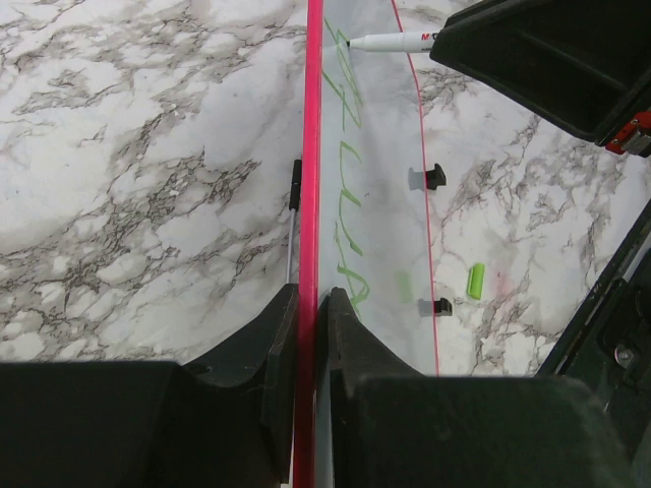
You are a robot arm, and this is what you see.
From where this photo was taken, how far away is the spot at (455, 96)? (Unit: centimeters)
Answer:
52.7cm
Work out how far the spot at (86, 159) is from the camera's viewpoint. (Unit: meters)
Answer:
0.360m
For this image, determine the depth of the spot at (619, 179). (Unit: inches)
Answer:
23.1in
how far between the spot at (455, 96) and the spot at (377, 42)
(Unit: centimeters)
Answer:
37.3cm
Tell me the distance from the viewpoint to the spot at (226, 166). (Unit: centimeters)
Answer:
39.9cm
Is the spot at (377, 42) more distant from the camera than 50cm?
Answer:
No
